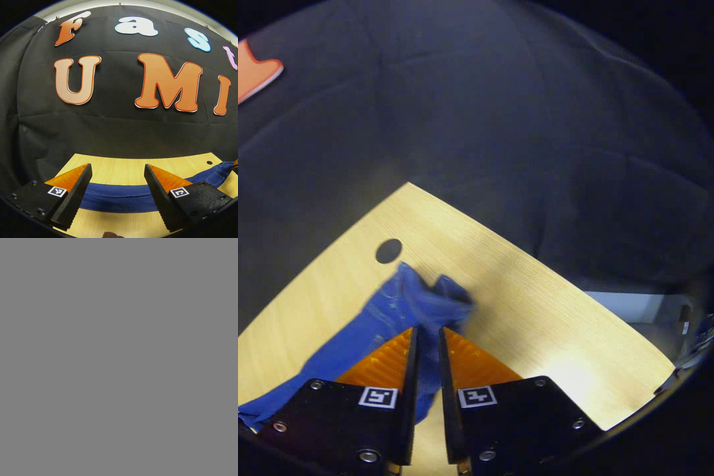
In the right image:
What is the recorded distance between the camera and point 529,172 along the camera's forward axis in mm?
495

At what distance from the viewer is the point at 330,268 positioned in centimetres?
31.9

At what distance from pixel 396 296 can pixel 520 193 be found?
42.5 cm

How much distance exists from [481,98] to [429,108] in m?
0.113

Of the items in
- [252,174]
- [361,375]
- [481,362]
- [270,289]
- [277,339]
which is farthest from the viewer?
[270,289]

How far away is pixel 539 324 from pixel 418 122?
41.9 cm

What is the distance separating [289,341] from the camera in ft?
0.733

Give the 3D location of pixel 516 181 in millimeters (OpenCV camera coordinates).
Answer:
(107, -158, 512)

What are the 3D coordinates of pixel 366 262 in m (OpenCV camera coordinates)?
(-0.180, 0.046, 0.315)

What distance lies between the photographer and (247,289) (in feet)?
0.710

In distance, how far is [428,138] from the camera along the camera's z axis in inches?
14.99

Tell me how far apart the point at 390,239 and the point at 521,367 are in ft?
0.975

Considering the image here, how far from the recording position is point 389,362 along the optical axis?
0.085m

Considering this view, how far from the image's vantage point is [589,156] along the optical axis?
460mm

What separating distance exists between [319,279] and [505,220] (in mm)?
499

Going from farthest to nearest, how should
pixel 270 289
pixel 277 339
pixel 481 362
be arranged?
pixel 270 289
pixel 277 339
pixel 481 362

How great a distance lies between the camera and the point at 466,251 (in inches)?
11.70

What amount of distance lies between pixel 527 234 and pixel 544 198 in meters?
0.155

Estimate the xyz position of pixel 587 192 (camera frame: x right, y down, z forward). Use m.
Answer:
(0.326, -0.143, 0.536)

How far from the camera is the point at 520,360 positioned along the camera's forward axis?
19.0 centimetres

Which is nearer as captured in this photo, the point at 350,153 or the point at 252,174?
the point at 252,174

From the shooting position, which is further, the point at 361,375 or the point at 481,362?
the point at 481,362

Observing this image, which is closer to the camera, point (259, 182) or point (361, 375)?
point (361, 375)
